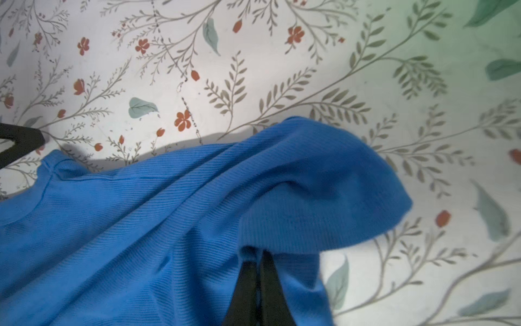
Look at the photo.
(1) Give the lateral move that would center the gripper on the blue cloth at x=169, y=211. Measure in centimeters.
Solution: left by 6.3
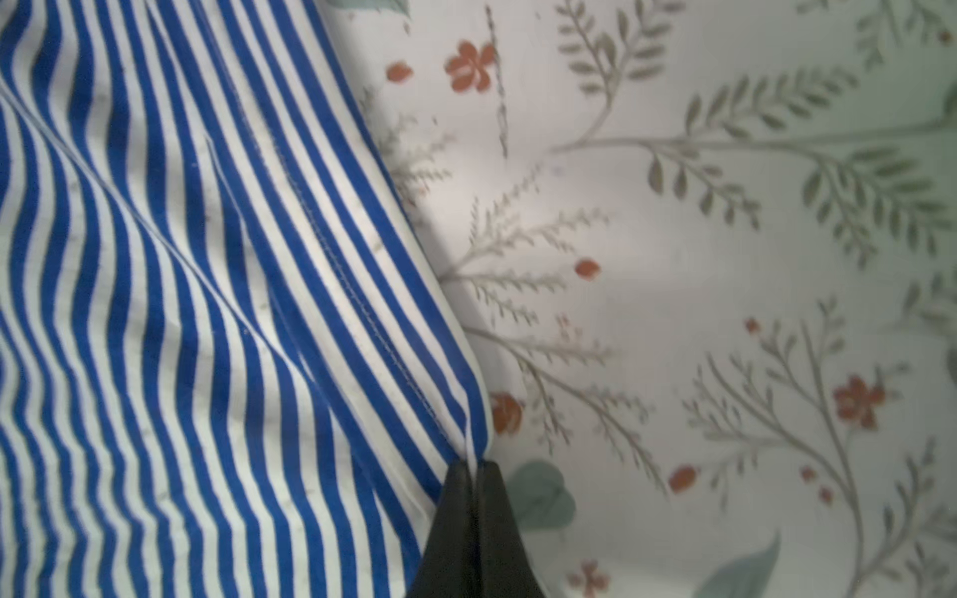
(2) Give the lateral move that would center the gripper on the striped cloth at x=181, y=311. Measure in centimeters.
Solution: left by 9.0
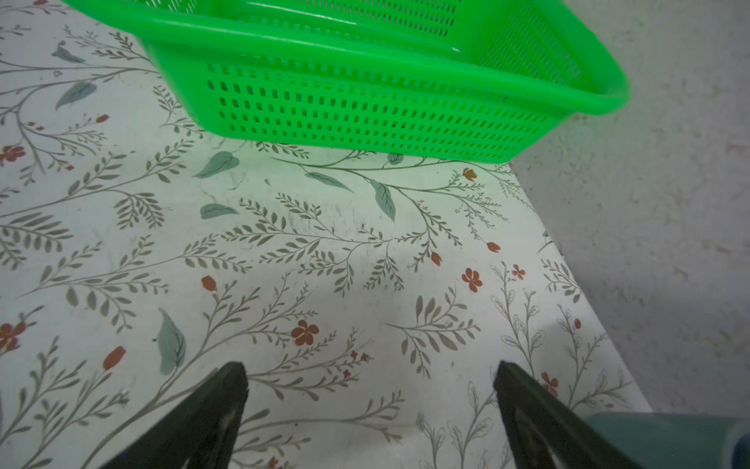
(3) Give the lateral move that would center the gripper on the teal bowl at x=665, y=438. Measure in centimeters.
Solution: right by 13.8
